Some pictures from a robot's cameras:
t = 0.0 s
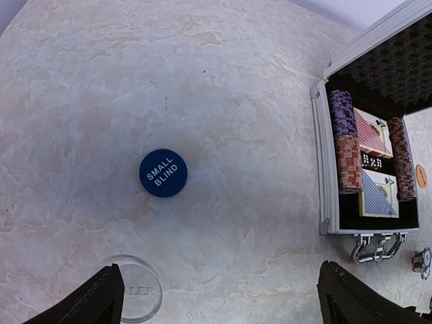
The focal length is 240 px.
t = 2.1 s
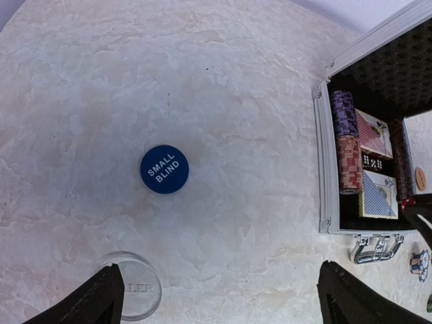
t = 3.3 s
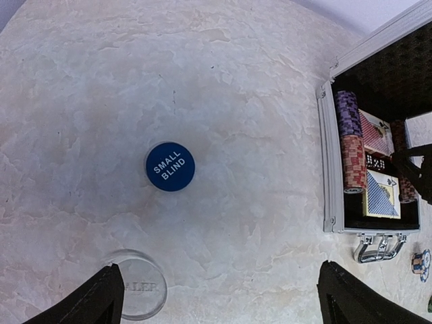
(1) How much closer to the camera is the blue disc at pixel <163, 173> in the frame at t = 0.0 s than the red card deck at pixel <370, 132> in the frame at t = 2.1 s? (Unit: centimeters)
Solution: 7.3 cm
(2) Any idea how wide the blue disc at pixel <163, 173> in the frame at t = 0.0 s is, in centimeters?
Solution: about 4.8 cm
